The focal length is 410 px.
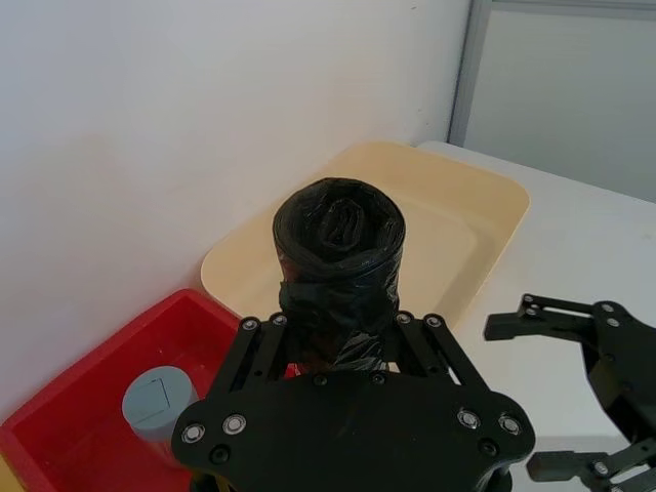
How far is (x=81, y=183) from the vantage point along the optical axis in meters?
0.288

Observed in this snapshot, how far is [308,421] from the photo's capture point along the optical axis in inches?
4.25

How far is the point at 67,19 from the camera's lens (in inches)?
9.57

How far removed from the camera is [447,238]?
1.726 ft

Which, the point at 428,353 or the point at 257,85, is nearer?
the point at 428,353

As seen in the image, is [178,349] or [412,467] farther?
[178,349]

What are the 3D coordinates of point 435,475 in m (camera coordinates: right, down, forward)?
(0.025, 0.055, 0.094)

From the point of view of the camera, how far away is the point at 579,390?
1.226 ft

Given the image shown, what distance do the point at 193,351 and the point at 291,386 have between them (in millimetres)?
317

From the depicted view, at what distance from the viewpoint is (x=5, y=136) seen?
0.242 m

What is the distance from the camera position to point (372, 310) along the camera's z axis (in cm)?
14.4

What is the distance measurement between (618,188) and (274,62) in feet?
2.219

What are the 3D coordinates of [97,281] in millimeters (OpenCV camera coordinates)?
(-189, 34, 327)

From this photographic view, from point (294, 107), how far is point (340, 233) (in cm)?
33.0

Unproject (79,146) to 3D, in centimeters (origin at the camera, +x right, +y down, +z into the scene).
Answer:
(-17.3, -6.5, 27.7)

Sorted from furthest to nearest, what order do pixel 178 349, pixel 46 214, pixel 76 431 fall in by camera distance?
pixel 178 349
pixel 76 431
pixel 46 214

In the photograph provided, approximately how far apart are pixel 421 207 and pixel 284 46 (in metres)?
0.286

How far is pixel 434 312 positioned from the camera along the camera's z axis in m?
0.442

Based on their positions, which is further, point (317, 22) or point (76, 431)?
point (317, 22)

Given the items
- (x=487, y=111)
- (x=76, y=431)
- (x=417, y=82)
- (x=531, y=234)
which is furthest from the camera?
(x=487, y=111)

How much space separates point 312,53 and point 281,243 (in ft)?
1.145

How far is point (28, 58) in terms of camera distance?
236 mm

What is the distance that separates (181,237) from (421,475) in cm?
33.4
